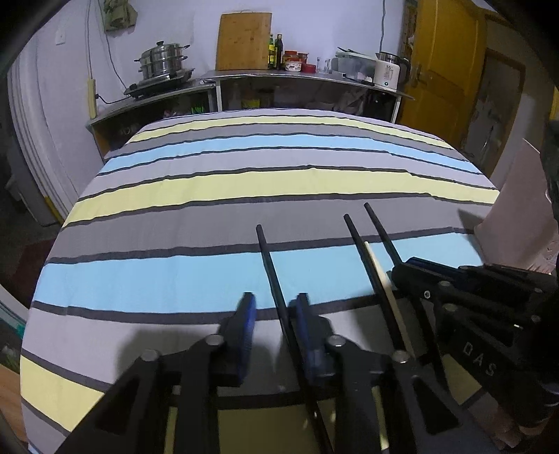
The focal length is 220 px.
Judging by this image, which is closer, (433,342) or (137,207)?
(433,342)

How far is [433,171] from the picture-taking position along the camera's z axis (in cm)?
25.7

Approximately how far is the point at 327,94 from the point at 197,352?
1520 mm

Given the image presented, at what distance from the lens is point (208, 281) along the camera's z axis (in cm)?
13.4

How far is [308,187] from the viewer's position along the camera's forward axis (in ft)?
0.657

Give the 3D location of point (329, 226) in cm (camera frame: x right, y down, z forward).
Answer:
(4.2, -1.4, 16.9)

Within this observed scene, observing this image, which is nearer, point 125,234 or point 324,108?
point 125,234

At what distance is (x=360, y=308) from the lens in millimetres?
125

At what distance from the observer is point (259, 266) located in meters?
0.143

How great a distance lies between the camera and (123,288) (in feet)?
0.407

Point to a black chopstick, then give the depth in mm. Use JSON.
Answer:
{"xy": [270, 265], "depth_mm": 144}

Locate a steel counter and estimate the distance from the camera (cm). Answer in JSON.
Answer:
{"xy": [279, 75], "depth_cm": 79.2}

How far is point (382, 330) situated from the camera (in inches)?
4.53

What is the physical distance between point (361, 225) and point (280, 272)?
0.270 feet

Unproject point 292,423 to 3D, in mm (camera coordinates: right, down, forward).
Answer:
(8, 93, 82)

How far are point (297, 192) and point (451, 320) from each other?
0.162 m

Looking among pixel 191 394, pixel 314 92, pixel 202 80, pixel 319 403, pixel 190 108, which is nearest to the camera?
pixel 191 394

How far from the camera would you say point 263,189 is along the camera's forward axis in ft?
0.641

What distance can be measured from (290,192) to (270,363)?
14.4cm
